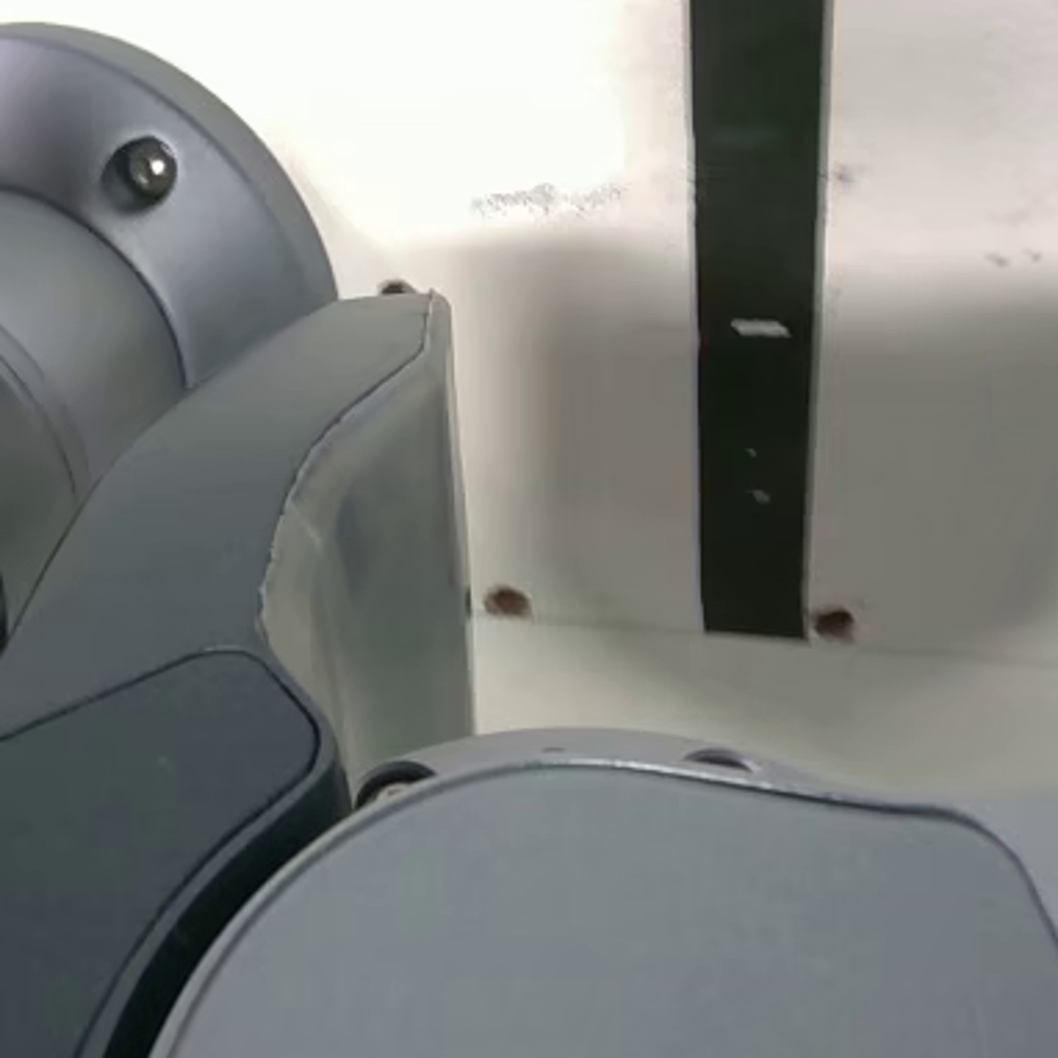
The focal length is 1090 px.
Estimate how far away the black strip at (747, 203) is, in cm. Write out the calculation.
Real size ≈ 2.0 cm
Edge pixels: (693, 203), (823, 203)
Size in pixels = 823 − 693 = 130 px
Distance = focal length × real size ÷ size in pixels = 1090 × 2.0 ÷ 130 = 16.8 cm
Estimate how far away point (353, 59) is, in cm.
17.6
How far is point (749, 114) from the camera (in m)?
0.164
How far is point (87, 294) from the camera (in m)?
0.171
